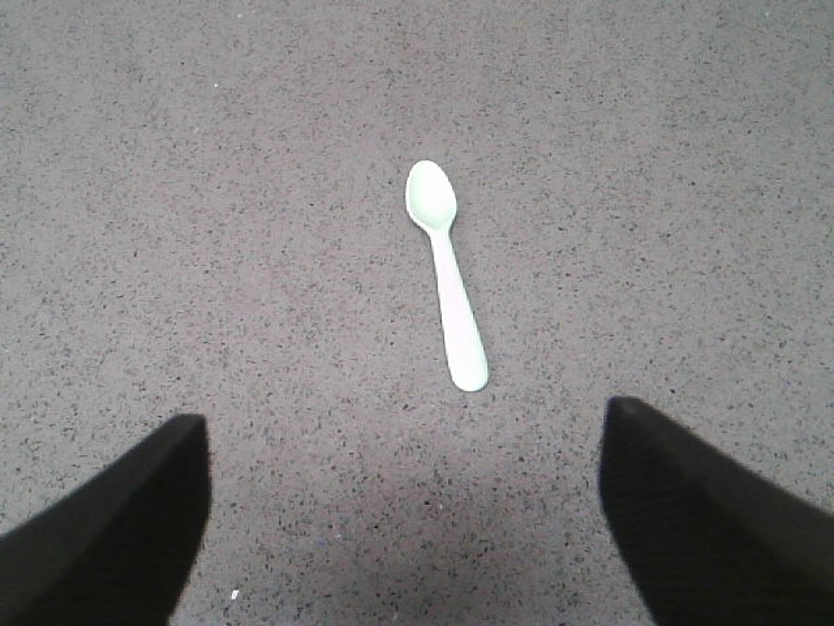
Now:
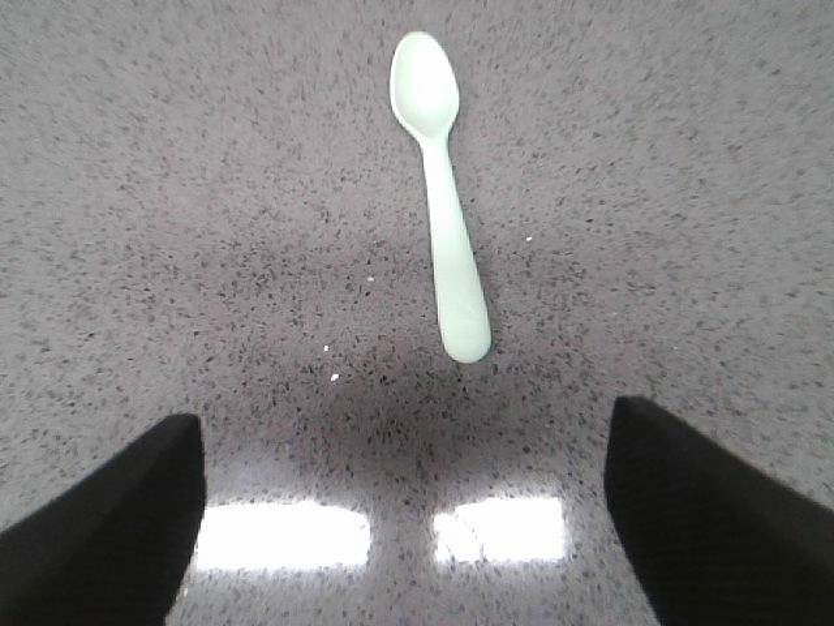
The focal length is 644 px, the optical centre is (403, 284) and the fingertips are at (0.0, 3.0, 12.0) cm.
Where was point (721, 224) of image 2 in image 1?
[660, 289]
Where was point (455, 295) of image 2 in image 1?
[459, 339]
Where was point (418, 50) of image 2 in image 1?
[426, 172]
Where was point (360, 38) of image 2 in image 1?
[383, 167]
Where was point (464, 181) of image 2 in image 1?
[463, 262]
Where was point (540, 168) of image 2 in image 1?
[520, 252]
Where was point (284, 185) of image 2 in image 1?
[328, 267]
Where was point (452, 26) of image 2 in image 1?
[450, 158]
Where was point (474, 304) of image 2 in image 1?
[475, 346]
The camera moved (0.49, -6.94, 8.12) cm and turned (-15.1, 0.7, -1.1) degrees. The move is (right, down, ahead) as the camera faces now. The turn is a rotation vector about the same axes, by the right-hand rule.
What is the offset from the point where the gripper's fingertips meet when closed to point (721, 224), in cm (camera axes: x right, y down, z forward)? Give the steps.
Match in image 1: (660, 289)
Lens distortion: small
Corrected for the turn = (660, 289) rotated by (15.1, -0.7, 1.1) degrees = (661, 121)
Disparity in y = 121 - 224 = -103 px
Pixels from centre = 121 - 284 = -163 px
Depth = (focal length * move down - pixels from centre * move ahead) / disparity = (644 * (-6.94) - (-163) * 8.12) / (-103) = (-4469.36 - (-1323.56)) / (-103) = -3145.8 / (-103) = 30.5 cm
Right of the camera ≈ 14.9 cm
Down from the camera ≈ -2.8 cm
Offset = (right, down, depth) - fingertips = (14.9, -2.8, 30.5) - (0.0, 3.0, 12.0) = (14.9, -5.8, 18.5) cm
Would closing now pinch that exact spot? no
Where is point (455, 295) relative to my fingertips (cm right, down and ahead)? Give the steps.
Match in image 1: (459, 339)
Lens distortion: small
Corrected for the turn = (459, 339) rotated by (15.1, -0.7, 1.1) degrees = (452, 169)
Disparity in y = 169 - 295 = -126 px
Pixels from centre = 169 - 284 = -115 px
Depth = (focal length * move down - pixels from centre * move ahead) / disparity = (644 * (-6.94) - (-115) * 8.12) / (-126) = (-4469.36 - (-933.8)) / (-126) = -3535.56 / (-126) = 28.1 cm
Right of the camera = (x - centre x) * depth / focal length = (455 - 403) * 28.1 / 644 = 2.3 cm
Down from the camera = (y - centre y) * depth / focal length = (295 - 284) * 28.1 / 644 = 0.5 cm
Offset = (right, down, depth) - fingertips = (2.3, 0.5, 28.1) - (0.0, 3.0, 12.0) = (2.3, -2.5, 16.1) cm
Would closing now pinch that exact spot? no
